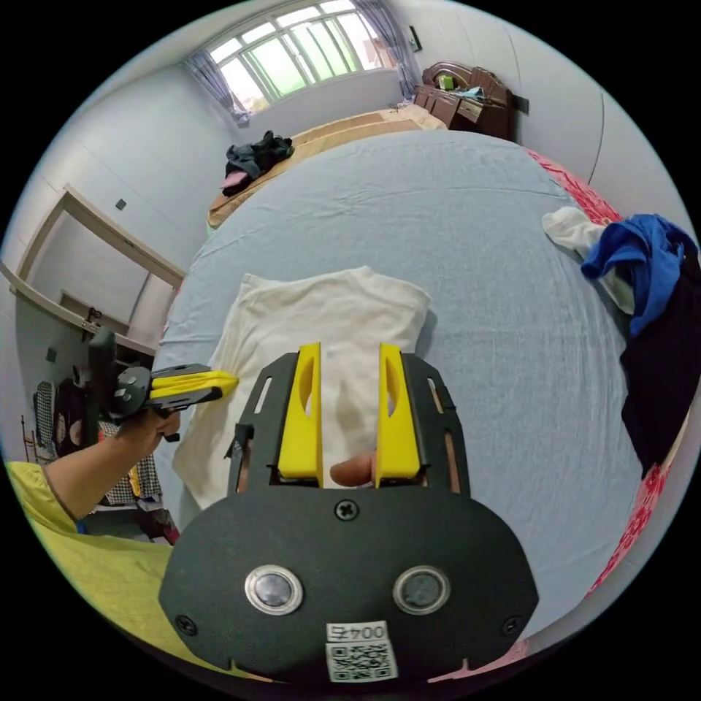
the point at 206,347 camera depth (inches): 15.8
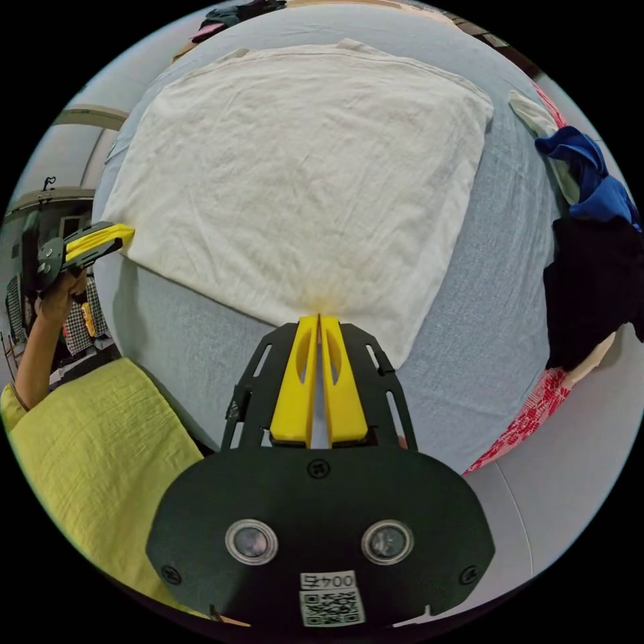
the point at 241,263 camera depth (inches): 10.0
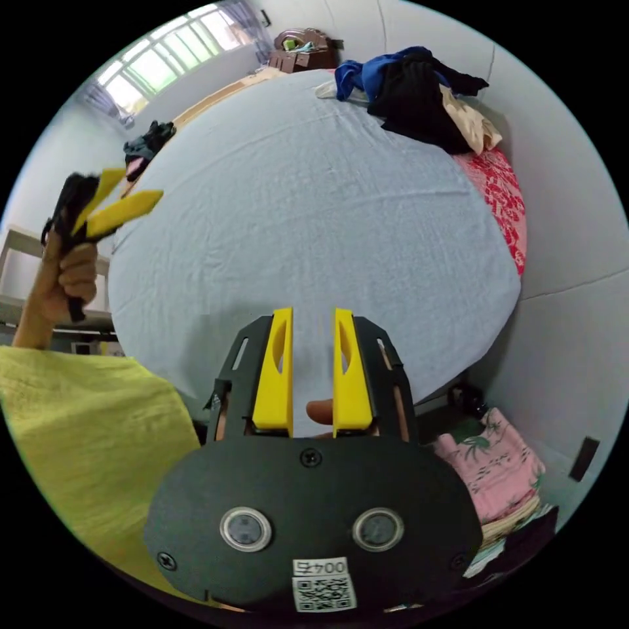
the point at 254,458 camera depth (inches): 1.8
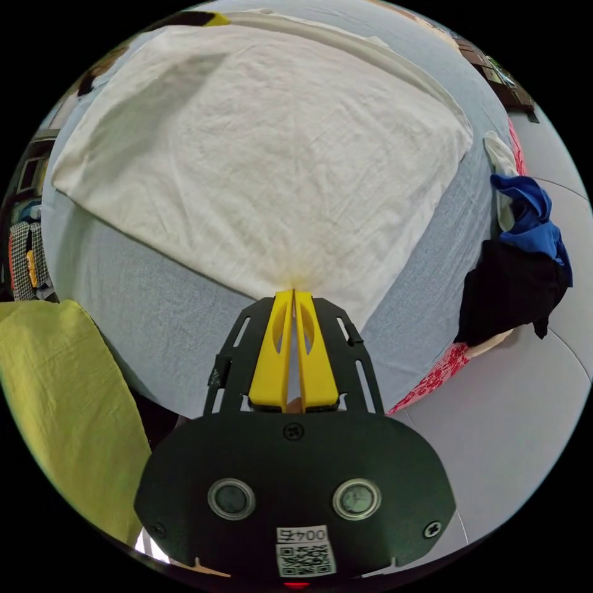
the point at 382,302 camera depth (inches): 11.9
